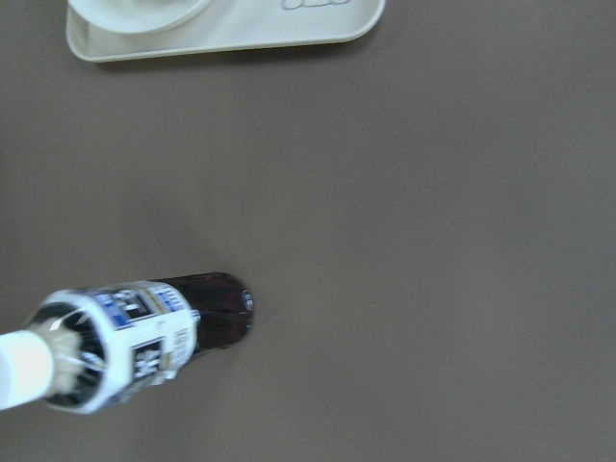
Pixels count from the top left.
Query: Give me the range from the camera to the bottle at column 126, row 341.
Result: 261 mm.
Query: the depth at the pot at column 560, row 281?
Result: No pot in this image.
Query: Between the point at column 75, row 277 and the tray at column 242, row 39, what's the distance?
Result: 270 mm.
